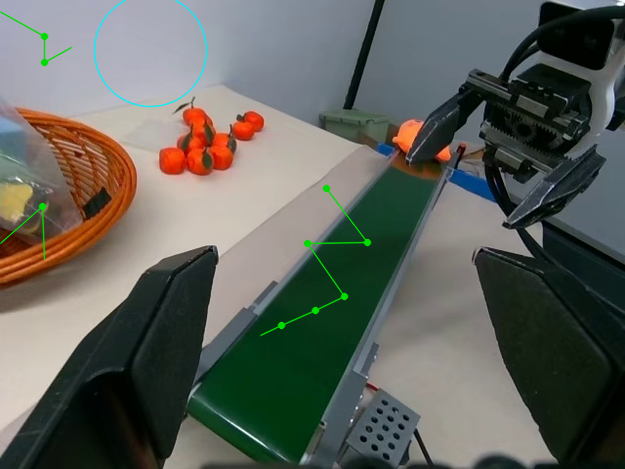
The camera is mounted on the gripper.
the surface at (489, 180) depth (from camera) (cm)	26.2
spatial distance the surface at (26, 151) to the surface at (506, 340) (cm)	40.1
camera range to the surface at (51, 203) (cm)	33.3
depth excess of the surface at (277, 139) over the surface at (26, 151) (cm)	41.0
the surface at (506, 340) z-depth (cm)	8.9
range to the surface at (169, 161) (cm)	54.2
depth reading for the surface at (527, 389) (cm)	8.0
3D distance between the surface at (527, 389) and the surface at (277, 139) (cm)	71.3
